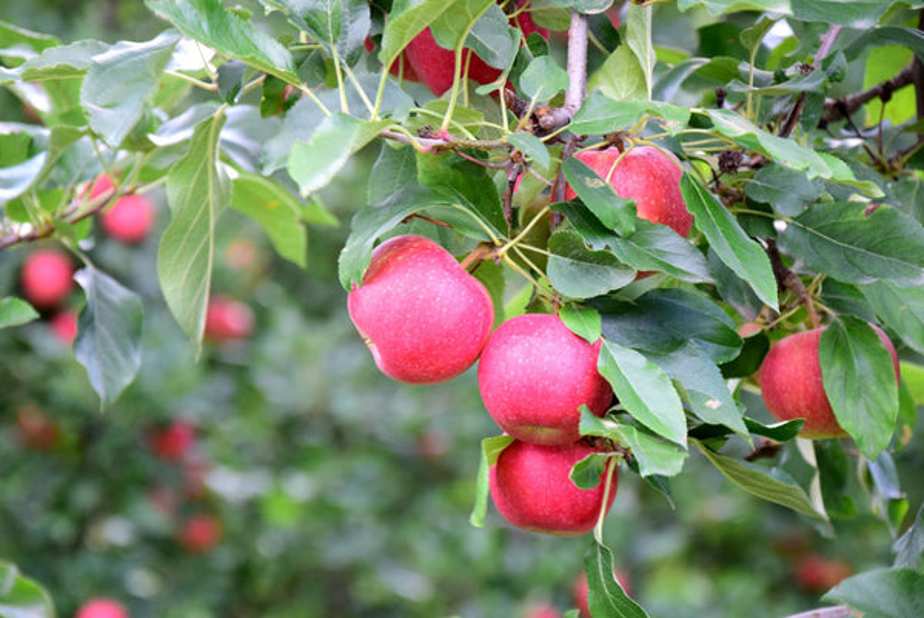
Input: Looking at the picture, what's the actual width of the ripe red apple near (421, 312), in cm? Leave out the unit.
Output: 7.4
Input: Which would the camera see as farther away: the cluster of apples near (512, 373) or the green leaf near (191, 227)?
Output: green leaf
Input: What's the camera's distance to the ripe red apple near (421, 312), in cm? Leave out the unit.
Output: 72.4
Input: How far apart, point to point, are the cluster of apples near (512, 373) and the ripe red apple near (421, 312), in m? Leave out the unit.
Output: 0.053
